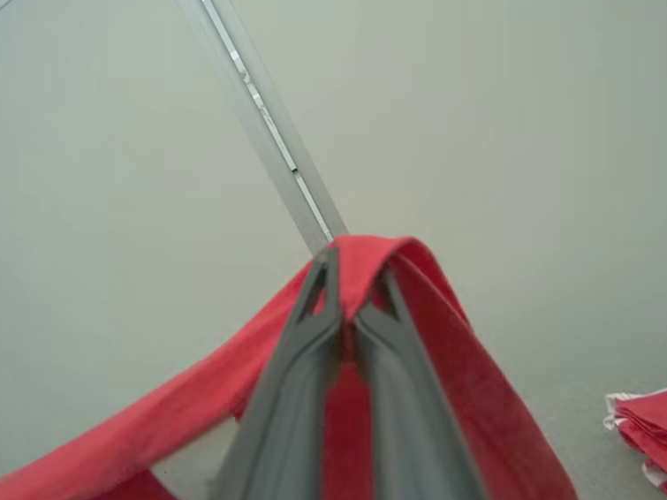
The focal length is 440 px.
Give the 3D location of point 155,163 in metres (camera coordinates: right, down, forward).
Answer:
(-0.288, -0.138, 0.693)

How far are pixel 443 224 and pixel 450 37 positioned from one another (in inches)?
10.31

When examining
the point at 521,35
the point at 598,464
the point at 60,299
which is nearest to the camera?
the point at 598,464

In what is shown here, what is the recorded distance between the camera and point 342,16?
59.9cm

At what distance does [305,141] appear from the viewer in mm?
651

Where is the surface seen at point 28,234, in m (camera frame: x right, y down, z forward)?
(-0.536, -0.027, 0.754)

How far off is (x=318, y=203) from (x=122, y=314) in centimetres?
40.7

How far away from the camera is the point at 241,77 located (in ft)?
2.108

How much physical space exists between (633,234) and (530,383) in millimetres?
266

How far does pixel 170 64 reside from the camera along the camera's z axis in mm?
650

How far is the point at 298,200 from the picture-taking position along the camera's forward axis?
26.57 inches

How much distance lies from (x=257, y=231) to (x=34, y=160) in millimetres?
402

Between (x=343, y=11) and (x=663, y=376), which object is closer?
(x=663, y=376)

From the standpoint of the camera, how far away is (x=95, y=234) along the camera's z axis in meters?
0.738

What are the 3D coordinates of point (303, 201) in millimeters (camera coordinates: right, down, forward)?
(-47, -74, 674)

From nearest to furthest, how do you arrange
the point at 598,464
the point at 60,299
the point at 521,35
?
the point at 598,464
the point at 521,35
the point at 60,299

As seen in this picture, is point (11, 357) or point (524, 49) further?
point (11, 357)

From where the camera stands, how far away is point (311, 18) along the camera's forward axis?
23.92 inches

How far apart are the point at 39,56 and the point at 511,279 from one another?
2.690ft

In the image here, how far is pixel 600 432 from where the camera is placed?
381 mm

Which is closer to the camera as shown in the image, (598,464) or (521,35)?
(598,464)

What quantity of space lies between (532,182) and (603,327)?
24.0 centimetres

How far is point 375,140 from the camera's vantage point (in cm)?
63.2
